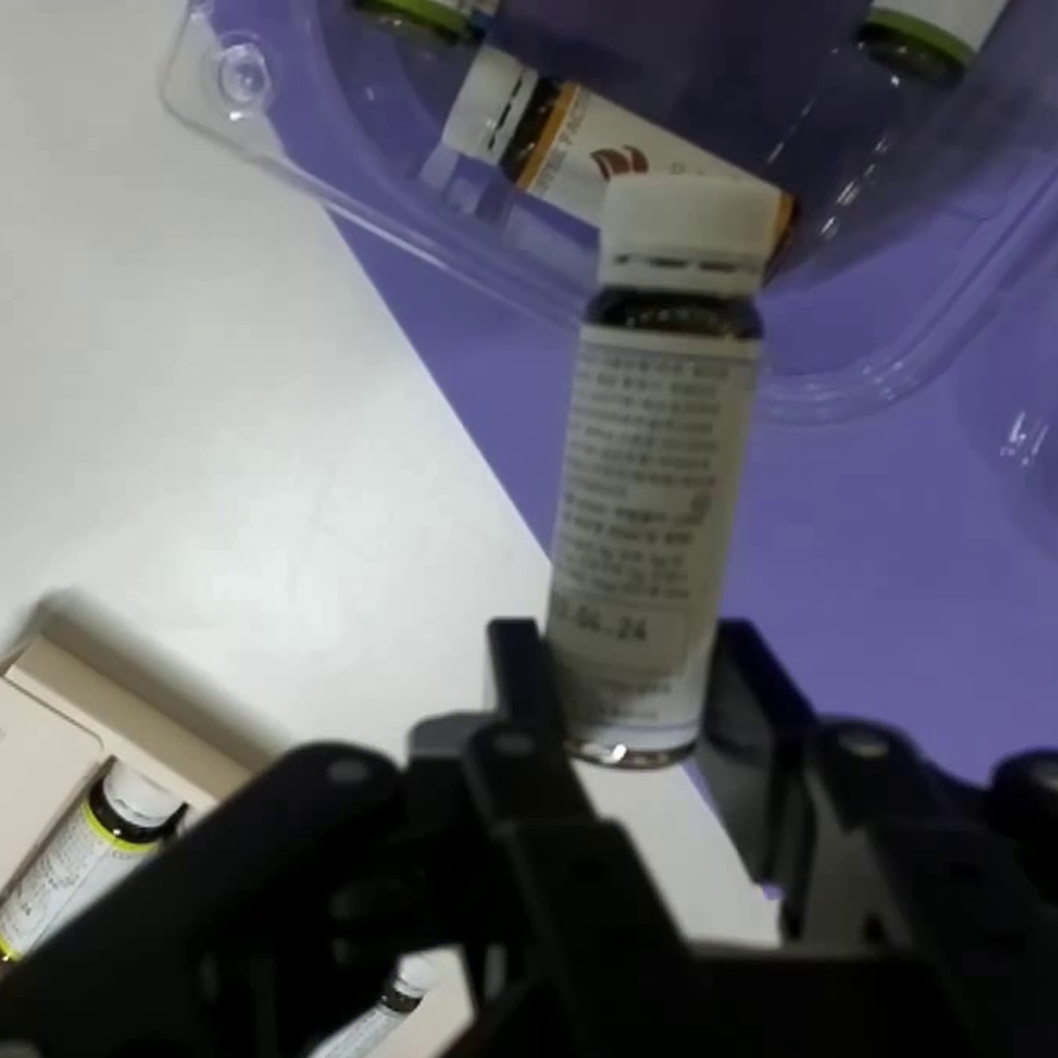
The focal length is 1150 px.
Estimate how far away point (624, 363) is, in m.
0.148
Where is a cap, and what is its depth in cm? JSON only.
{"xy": [686, 230], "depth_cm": 14.3}
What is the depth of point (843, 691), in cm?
31.4
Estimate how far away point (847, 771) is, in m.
0.122
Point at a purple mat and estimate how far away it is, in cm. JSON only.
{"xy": [852, 577], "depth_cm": 30.1}
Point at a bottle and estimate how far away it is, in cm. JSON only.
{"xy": [654, 453], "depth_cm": 14.7}
